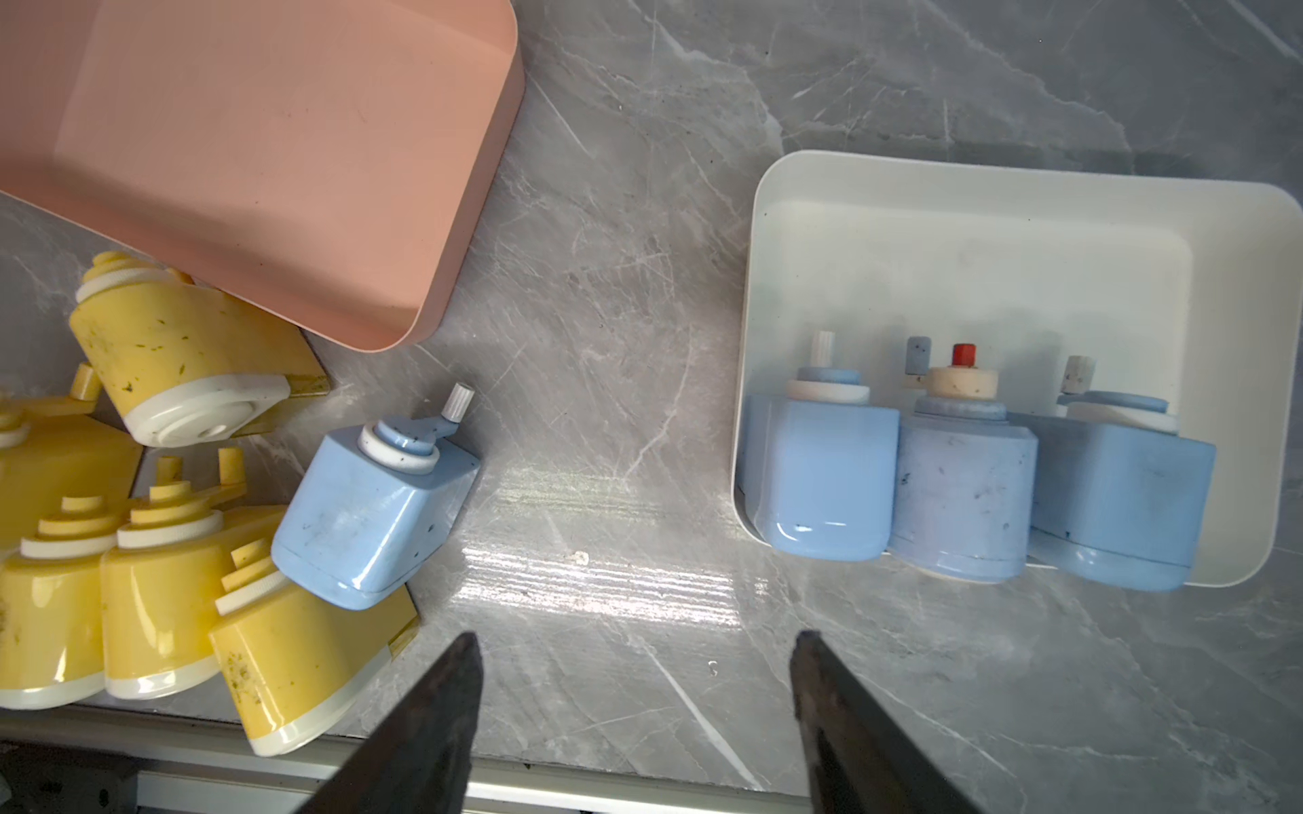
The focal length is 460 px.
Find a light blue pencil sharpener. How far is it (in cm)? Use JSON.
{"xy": [1124, 479], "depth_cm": 18.7}
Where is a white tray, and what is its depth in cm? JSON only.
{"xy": [1147, 275], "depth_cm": 26.3}
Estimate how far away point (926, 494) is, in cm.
18.9
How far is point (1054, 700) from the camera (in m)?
0.274
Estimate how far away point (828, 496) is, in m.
0.191
